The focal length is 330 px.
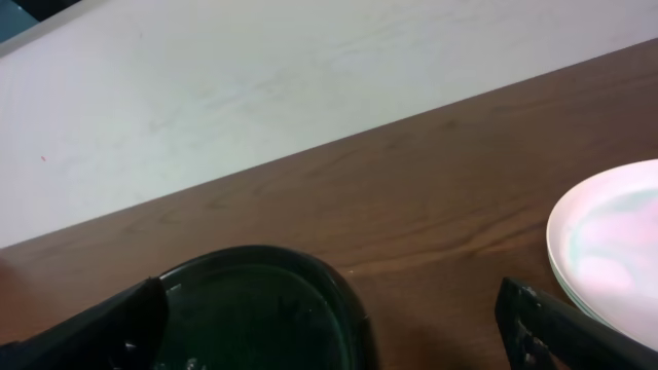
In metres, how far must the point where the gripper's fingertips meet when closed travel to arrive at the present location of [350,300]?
0.207

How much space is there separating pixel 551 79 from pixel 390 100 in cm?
24.3

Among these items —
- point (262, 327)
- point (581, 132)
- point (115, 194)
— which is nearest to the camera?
point (262, 327)

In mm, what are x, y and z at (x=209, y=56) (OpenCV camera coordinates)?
(-192, -210, 547)

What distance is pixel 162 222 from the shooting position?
0.600m

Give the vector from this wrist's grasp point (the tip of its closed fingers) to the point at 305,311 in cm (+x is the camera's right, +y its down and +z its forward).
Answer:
(-1.8, 8.3, 21.0)

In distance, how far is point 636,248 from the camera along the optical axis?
23.9 cm

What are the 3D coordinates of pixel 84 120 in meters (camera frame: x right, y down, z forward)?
(-0.460, -0.120, 0.630)

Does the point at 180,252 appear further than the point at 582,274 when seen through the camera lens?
Yes

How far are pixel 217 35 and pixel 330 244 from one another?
0.384 metres

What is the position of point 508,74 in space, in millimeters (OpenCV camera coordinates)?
(290, -173, 526)

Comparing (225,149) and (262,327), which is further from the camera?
(225,149)

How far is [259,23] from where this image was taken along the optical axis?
514 mm

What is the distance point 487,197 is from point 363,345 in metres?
0.200

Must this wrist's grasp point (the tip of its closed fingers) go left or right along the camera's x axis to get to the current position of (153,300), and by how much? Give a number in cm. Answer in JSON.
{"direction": "left", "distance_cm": 4.6}

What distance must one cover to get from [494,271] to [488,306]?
0.034m

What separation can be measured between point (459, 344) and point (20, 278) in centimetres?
79.5

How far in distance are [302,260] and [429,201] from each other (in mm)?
155

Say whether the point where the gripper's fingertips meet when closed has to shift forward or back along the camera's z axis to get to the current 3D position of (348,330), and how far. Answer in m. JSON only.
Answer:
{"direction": "forward", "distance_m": 0.170}

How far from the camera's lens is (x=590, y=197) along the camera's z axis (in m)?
0.268

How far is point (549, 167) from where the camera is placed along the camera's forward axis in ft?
1.149

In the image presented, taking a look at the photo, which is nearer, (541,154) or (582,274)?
(582,274)

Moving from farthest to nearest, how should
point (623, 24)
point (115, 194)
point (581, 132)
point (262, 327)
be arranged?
point (115, 194) → point (623, 24) → point (581, 132) → point (262, 327)

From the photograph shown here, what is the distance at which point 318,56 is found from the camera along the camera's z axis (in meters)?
0.532

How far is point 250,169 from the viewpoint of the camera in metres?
0.654

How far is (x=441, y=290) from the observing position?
0.908 ft

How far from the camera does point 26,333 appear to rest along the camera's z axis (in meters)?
0.462
